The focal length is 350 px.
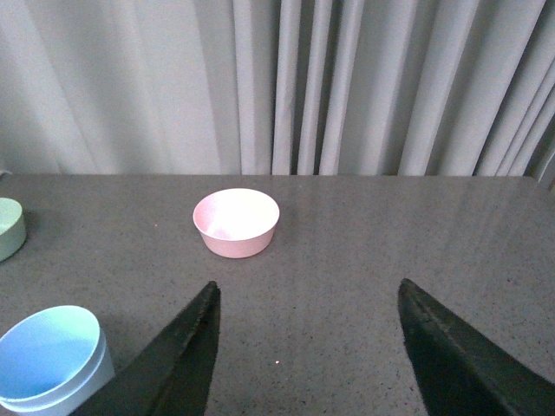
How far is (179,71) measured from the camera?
0.55m

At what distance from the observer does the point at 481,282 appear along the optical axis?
1.448 ft

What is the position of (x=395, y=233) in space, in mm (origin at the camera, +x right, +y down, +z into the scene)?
(178, 33, 523)

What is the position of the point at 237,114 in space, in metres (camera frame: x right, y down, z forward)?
(-0.070, -0.168, 0.595)

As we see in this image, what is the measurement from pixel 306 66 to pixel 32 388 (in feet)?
1.71

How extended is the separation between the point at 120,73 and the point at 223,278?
0.38 m

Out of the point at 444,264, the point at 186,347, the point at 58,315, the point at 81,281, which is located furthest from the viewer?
the point at 444,264

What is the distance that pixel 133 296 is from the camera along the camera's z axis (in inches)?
16.45

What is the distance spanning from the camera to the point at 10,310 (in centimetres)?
40.0

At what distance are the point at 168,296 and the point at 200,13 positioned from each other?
403mm

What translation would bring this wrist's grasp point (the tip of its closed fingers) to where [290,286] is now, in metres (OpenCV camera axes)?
(0.008, 0.070, 0.332)

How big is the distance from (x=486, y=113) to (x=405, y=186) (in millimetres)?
177

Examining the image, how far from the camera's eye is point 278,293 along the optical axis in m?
0.42

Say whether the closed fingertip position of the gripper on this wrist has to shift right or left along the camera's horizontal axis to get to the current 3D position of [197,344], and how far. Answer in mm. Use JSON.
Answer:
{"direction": "left", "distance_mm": 26}

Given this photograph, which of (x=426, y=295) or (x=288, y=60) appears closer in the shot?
(x=426, y=295)

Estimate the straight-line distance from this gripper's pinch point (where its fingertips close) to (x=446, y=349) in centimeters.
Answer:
3.9

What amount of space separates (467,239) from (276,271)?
29.4cm

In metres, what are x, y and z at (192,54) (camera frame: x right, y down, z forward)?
(-0.132, -0.247, 0.535)

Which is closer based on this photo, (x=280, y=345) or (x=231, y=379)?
(x=231, y=379)

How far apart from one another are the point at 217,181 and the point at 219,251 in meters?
0.22

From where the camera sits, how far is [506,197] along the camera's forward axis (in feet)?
2.00

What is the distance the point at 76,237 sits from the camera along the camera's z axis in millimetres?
511

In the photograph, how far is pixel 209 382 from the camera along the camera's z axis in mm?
92

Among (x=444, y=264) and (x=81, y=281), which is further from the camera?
(x=444, y=264)

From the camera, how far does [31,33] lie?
1.676ft

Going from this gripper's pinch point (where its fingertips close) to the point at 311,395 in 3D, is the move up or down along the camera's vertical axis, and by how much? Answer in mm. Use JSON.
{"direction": "down", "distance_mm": 150}

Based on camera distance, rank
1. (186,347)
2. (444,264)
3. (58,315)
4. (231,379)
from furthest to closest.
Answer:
(444,264) → (231,379) → (58,315) → (186,347)
